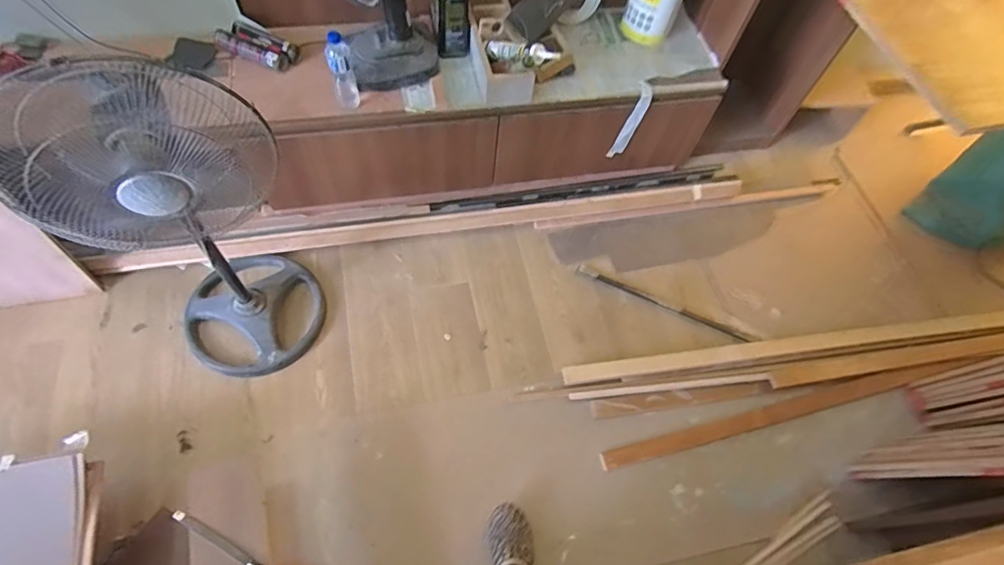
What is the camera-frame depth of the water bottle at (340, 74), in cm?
133.1
